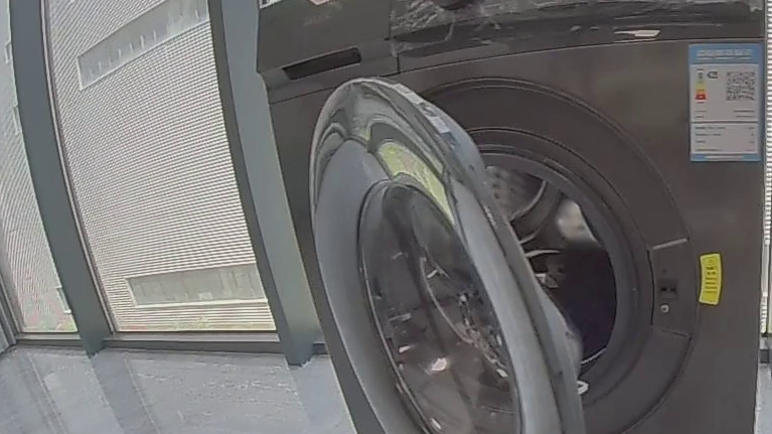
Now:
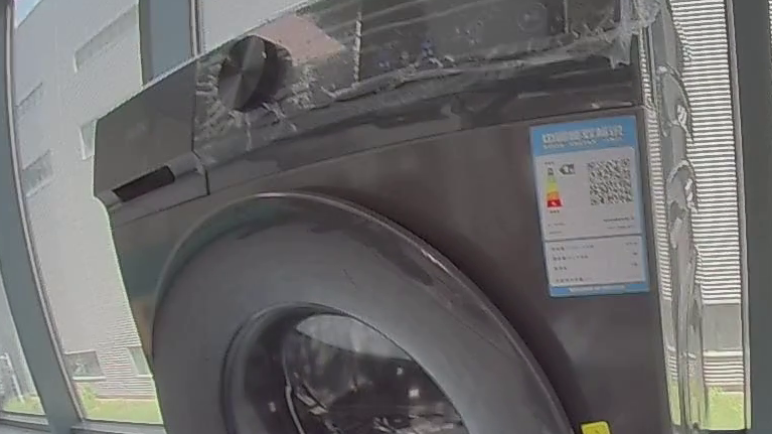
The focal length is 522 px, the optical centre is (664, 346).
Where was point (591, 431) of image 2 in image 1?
[707, 260]
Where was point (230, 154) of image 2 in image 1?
[428, 42]
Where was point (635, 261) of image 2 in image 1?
[752, 140]
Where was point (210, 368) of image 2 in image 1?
[368, 222]
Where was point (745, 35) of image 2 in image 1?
out of view
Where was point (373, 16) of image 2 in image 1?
out of view
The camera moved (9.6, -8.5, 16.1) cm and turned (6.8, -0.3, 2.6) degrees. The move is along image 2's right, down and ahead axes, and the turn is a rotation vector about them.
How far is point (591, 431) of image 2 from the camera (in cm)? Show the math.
In image 1: (707, 260)
Lens distortion: small
Corrected for the turn = (707, 260) rotated by (-6.8, 0.3, -2.6) degrees = (707, 321)
Disparity in x = 707 - 591 = 116 px
Pixels from centre = 707 - 664 = 43 px
Depth = (focal length * move right - pixels from centre * move ahead) / disparity = (522 * 9.6 - 43 * 16.1) / 116 = (5011.2 - 692.3) / 116 = 4318.9 / 116 = 37.2 cm
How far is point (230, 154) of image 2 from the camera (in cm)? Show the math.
In image 1: (428, 42)
Lens distortion: too large to triangulate
Estimated depth: about 32.7 cm
